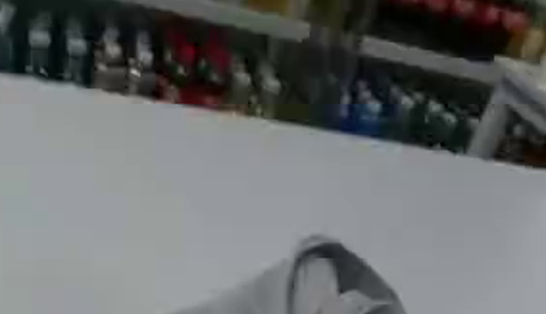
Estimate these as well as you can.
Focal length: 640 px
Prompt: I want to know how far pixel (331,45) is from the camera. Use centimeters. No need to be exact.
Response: ~135 centimeters

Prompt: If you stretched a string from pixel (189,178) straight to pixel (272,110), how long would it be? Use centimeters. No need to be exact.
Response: ~99 centimeters

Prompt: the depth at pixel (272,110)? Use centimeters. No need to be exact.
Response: ~148 centimeters

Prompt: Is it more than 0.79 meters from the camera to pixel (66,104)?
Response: no

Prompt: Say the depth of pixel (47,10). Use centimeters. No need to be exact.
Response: ~142 centimeters

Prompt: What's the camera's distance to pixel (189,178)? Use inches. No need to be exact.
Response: ~20 inches

